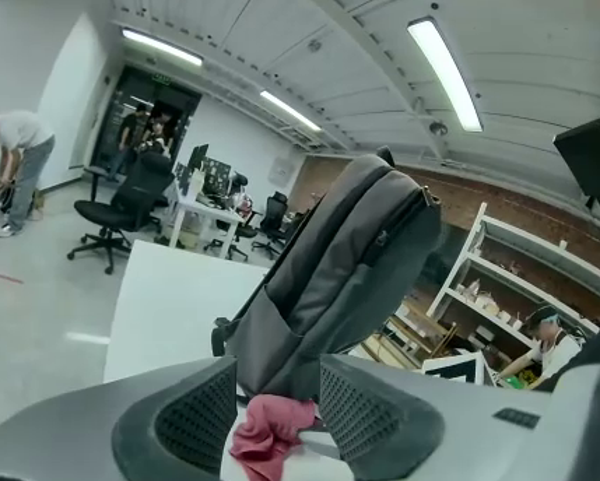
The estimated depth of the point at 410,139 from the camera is 3.25 meters.
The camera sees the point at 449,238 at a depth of 2.46 meters.
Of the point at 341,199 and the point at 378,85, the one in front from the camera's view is the point at 341,199.
